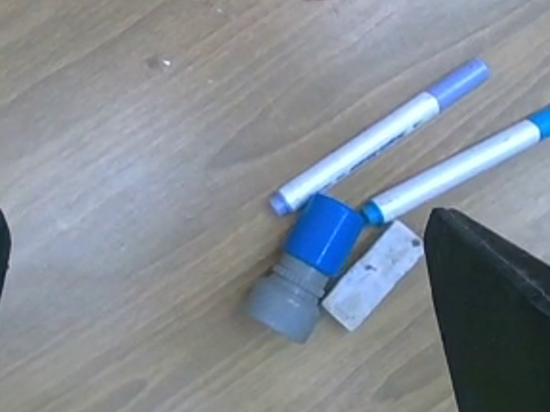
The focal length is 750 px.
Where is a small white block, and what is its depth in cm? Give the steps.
Location: (396, 254)
Opposite edges: (335, 317), (413, 232)
Span in the image = sqrt((413 - 335)**2 + (317 - 232)**2) = 115 px
Real span ~ 5.3 cm
Depth = focal length * real span / span in the image = 750 * 5.3 / 115 = 34.6 cm
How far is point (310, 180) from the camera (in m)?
0.35
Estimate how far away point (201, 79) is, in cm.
36.6
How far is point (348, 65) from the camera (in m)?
0.37
